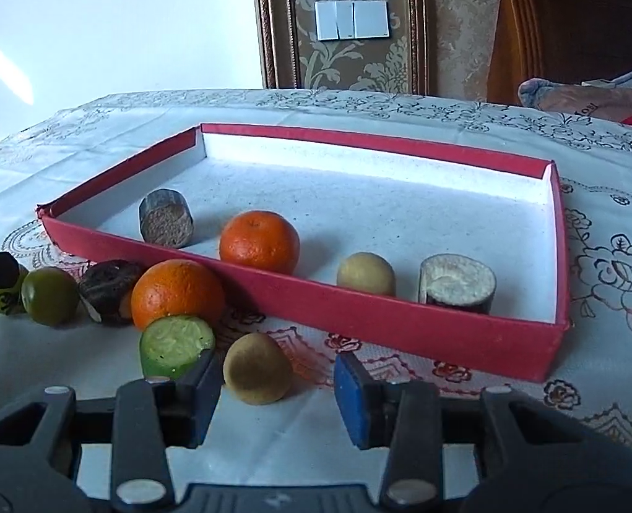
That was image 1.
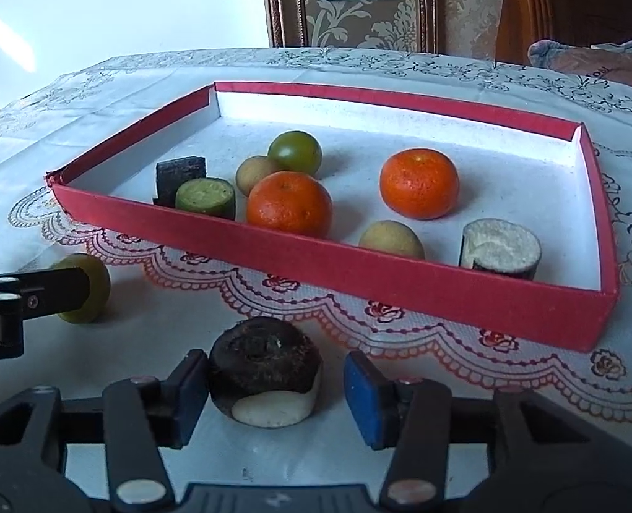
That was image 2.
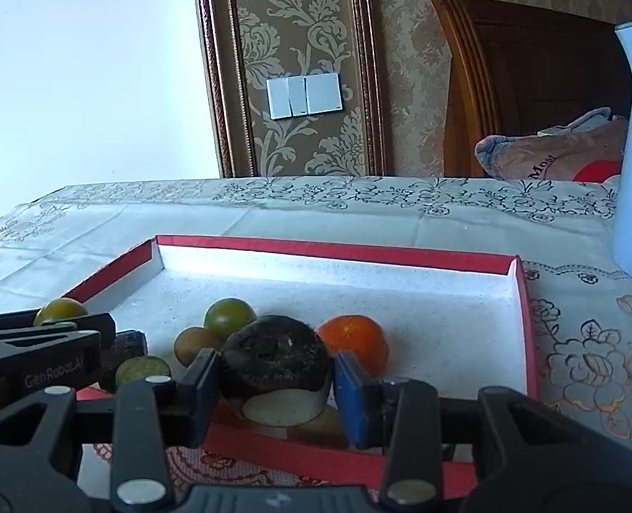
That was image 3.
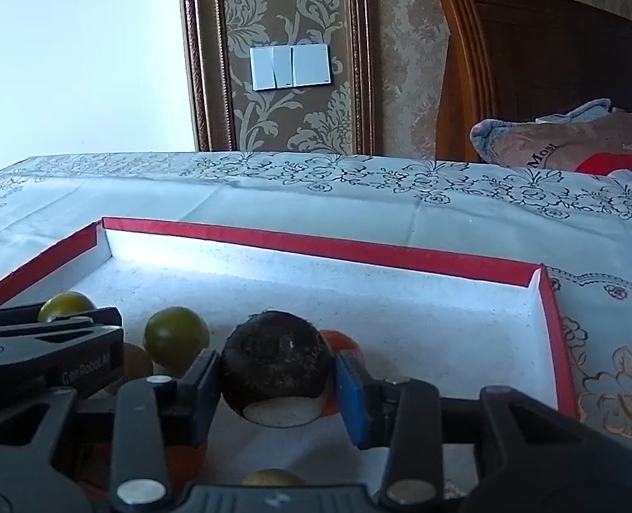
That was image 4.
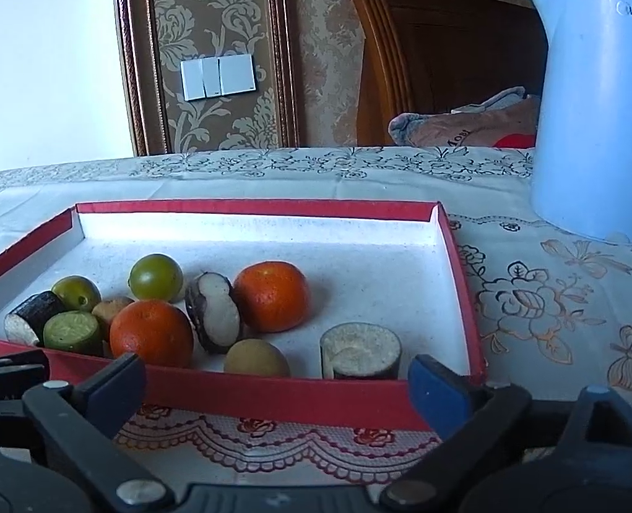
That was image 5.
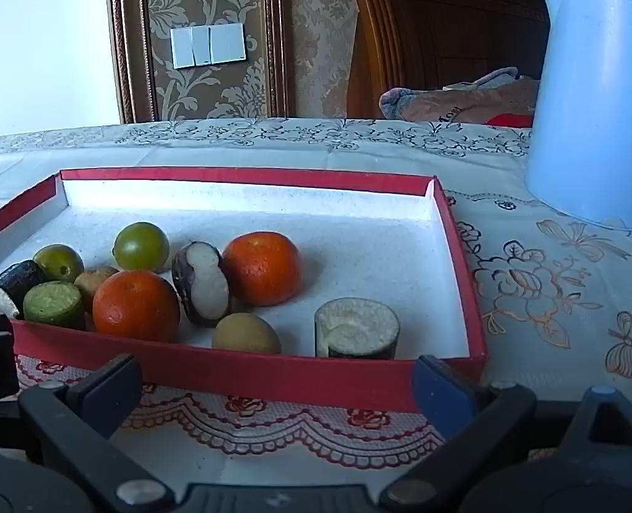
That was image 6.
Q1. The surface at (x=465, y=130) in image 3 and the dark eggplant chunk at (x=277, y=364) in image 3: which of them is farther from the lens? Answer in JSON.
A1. {"answer": "surface at (x=465, y=130) in image 3"}

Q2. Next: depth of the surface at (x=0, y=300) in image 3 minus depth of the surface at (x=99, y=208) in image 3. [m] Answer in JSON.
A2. {"answer_m": -0.248}

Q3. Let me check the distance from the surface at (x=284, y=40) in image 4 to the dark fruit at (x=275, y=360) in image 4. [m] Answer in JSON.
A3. {"answer_m": 0.883}

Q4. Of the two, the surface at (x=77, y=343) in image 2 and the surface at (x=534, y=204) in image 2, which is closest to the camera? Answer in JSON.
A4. {"answer": "surface at (x=77, y=343) in image 2"}

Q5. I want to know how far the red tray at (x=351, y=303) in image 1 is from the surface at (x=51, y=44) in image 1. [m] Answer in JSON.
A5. {"answer_m": 0.981}

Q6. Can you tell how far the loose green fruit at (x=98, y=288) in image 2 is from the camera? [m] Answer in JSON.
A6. {"answer_m": 0.194}

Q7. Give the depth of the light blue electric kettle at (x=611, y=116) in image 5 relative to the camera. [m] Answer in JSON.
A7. {"answer_m": 0.314}

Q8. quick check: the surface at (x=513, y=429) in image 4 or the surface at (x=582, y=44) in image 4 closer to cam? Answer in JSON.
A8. {"answer": "surface at (x=513, y=429) in image 4"}

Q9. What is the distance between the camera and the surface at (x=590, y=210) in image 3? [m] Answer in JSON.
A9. {"answer_m": 0.473}

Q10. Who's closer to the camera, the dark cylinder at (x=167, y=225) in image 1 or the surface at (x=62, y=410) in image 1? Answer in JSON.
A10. {"answer": "surface at (x=62, y=410) in image 1"}

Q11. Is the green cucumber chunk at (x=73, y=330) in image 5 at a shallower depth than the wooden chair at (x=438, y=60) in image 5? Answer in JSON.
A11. {"answer": true}

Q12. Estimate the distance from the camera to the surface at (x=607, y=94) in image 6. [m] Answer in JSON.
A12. {"answer_m": 0.307}

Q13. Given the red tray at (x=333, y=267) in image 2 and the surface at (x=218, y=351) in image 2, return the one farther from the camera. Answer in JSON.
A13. {"answer": "red tray at (x=333, y=267) in image 2"}

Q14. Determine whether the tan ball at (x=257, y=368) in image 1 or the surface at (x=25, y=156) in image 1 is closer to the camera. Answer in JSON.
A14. {"answer": "tan ball at (x=257, y=368) in image 1"}

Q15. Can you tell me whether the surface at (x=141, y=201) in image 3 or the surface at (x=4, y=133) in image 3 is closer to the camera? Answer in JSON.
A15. {"answer": "surface at (x=141, y=201) in image 3"}

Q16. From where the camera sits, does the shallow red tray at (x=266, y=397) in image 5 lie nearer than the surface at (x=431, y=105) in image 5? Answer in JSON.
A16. {"answer": true}

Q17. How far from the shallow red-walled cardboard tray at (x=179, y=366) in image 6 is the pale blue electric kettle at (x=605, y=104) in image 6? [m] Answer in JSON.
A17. {"answer_m": 0.366}

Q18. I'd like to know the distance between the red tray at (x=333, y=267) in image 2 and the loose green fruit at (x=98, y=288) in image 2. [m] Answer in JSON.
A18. {"answer_m": 0.107}

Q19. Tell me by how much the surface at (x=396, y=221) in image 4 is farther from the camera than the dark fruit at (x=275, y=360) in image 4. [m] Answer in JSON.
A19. {"answer_m": 0.259}

